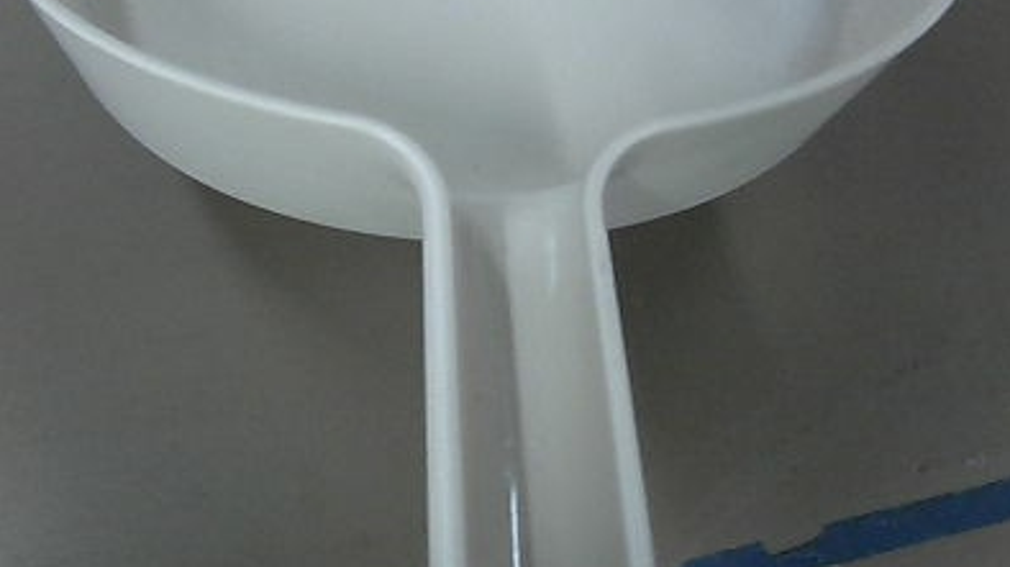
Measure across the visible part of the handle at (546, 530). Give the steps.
Physical size ≈ 2.9 cm
Edges: (431, 541), (646, 521)
Apparent size = sqrt((646 - 431)^2 + (541 - 521)^2) = 216 px
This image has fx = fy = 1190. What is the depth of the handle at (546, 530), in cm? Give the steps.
Depth = focal length * physical size / apparent size = 1190 * 2.9 / 216 = 16.0 cm
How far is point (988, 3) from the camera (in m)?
0.321
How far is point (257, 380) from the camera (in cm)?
30.0
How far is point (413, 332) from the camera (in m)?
0.304
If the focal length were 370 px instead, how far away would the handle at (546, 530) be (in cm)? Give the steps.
Depth = focal length * physical size / apparent size = 370 * 2.9 / 216 = 5.0 cm
